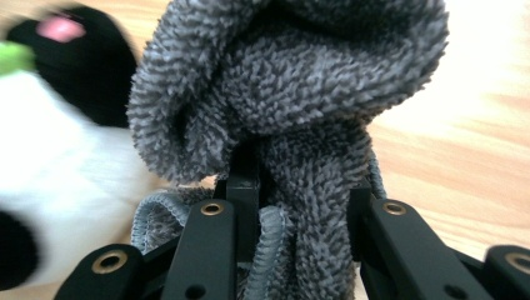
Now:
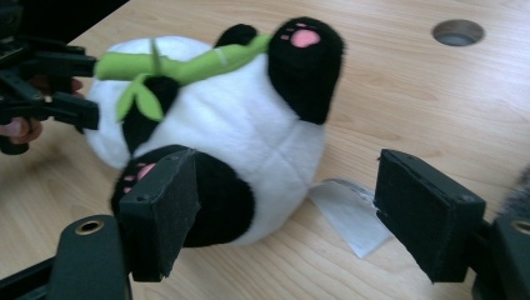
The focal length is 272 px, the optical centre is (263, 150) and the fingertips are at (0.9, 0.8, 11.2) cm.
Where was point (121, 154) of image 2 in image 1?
out of view
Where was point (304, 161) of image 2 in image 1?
[111, 173]
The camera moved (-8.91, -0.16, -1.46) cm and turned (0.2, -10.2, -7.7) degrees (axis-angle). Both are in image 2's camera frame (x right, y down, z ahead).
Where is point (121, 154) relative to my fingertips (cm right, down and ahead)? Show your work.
Same point in image 1: out of view, so can't triangulate
Depth by eye ≈ 21.6 cm
Right of the camera = (x - centre x) × depth / focal length = (121 - 263) × 21.6 / 272 = -11.3 cm
Down from the camera = (y - centre y) × depth / focal length = (154 - 150) × 21.6 / 272 = 0.3 cm
From the fingertips = (right, down, depth) - fingertips = (-11.3, 0.3, 21.6) - (0.9, 0.8, 11.2) = (-12.2, -0.5, 10.4) cm
Would closing now pinch that exact spot? no
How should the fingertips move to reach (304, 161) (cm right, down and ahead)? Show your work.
Same point in image 1: (111, 173)
Lens distortion: small
With the camera's turn undone = (111, 173) rotated by (-0.2, 10.2, 7.7) degrees = (168, 156)
Parallax in x = 168 - 304 = -136 px
Pixels from centre = 168 - 263 = -95 px
Depth = (focal length × move right - pixels from centre × move ahead) / parallax = (272 × (-8.91) - (-95) × (-1.46)) / (-136) = (-2423.52 - 138.7) / (-136) = -2562.22 / (-136) = 18.8 cm
Right of the camera = (x - centre x) × depth / focal length = (304 - 263) × 18.8 / 272 = 2.8 cm
Down from the camera = (y - centre y) × depth / focal length = (161 - 150) × 18.8 / 272 = 0.8 cm
From the fingertips = (right, down, depth) - fingertips = (2.8, 0.8, 18.8) - (0.9, 0.8, 11.2) = (1.9, 0.0, 7.6) cm
Would closing now pinch that exact spot? no
